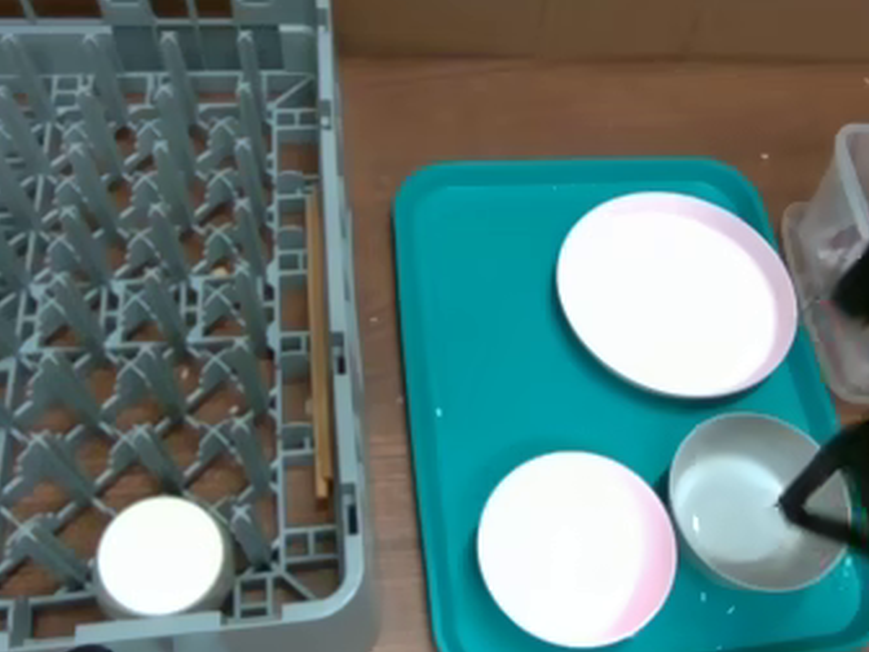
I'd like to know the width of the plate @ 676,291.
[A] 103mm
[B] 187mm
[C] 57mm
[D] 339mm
B
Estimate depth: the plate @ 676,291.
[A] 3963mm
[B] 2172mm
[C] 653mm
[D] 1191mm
C
